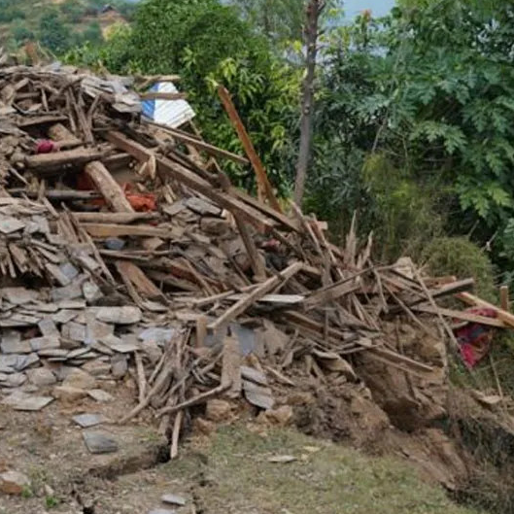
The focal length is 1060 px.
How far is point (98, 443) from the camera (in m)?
6.906
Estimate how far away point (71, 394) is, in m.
7.453
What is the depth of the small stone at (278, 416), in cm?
753.1
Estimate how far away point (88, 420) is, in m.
7.191
